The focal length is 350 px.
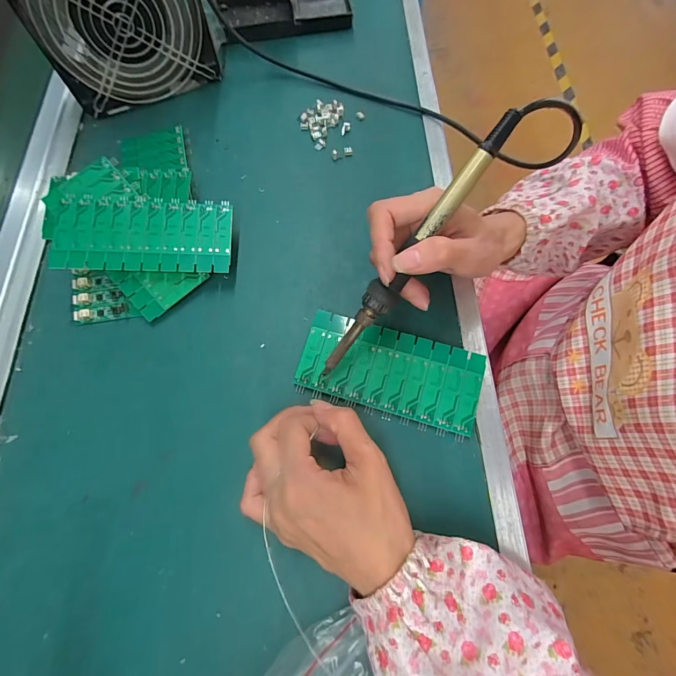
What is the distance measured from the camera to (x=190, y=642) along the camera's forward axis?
0.745ft

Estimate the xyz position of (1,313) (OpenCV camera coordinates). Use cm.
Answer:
(-29.0, -2.1, 30.5)

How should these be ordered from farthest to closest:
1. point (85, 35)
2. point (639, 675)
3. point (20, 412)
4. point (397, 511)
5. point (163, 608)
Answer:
1. point (639, 675)
2. point (85, 35)
3. point (20, 412)
4. point (163, 608)
5. point (397, 511)

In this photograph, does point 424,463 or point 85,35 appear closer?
point 424,463

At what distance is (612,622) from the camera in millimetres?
880

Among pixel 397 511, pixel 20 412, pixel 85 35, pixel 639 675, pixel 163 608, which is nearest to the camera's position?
pixel 397 511

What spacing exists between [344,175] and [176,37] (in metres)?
0.214

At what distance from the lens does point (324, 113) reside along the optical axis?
0.379 m

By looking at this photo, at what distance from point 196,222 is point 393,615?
30.7 centimetres

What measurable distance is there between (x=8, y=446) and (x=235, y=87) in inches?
16.45

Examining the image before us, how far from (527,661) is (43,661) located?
28.6 cm

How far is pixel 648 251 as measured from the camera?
25.1 centimetres

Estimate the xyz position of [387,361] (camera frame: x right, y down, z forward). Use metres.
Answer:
(0.039, 0.019, 0.277)

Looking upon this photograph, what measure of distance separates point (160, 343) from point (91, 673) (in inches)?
8.56

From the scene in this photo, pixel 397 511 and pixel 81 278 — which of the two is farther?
pixel 81 278

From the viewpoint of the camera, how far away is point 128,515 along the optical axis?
0.831ft

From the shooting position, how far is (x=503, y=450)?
264 millimetres

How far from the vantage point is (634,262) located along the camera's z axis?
0.262m

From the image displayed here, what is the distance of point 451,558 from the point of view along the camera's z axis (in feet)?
0.640

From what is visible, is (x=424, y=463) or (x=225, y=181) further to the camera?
(x=225, y=181)

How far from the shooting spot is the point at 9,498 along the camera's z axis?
0.839 feet

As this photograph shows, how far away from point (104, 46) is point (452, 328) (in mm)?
413

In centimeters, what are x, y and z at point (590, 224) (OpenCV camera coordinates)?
(19.9, -8.9, 28.1)
